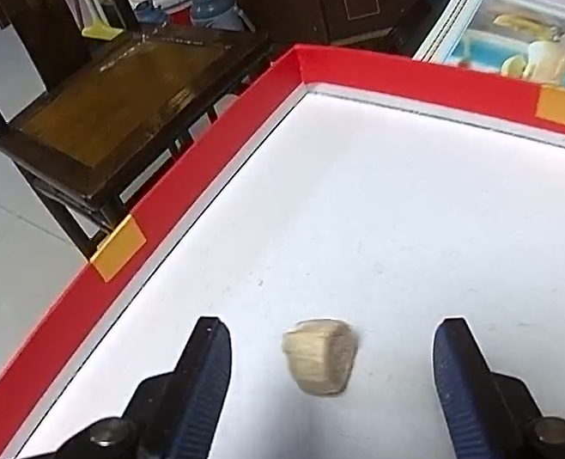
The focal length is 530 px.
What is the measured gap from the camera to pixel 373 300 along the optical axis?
18.4 cm

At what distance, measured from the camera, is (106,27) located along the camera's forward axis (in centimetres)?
182.9

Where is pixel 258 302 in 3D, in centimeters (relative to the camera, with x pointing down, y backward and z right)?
(2.7, -19.6, -0.9)

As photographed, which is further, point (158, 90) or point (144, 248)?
point (158, 90)

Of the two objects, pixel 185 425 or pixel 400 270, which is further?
pixel 400 270

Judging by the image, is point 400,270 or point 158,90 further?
point 158,90

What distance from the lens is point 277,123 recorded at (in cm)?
25.9

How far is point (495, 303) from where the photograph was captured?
170mm

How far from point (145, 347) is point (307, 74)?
15.5 cm

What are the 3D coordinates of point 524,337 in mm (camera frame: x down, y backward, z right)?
(37, -159, 78)

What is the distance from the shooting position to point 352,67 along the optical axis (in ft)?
0.809

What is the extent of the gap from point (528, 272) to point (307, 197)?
0.096m

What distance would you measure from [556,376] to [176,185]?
16.3cm

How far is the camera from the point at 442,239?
19.3 centimetres

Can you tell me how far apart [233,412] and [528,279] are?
0.364ft

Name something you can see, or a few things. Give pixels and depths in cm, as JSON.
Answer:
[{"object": "beige chunk", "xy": [319, 355], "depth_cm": 15.0}, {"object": "wooden chair", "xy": [132, 101], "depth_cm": 87.1}, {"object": "red-rimmed white tray", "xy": [560, 107], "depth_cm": 19.4}]

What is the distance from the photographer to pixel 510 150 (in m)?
0.212

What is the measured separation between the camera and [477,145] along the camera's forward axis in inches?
8.60
